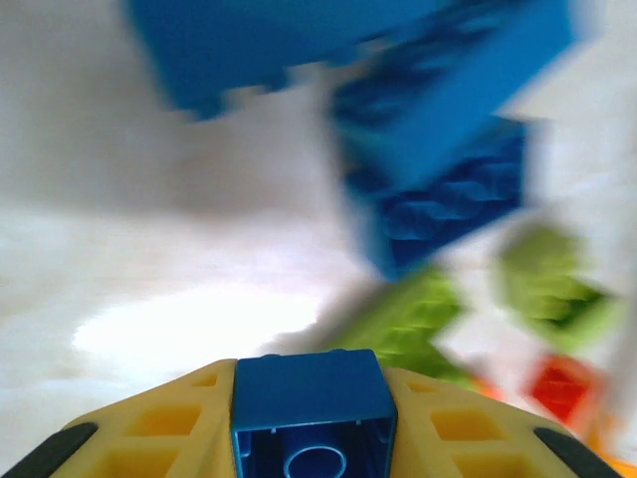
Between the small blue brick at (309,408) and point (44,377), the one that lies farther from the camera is point (44,377).
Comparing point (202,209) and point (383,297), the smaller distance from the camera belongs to point (202,209).
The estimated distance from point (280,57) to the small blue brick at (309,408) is 2.6 in.
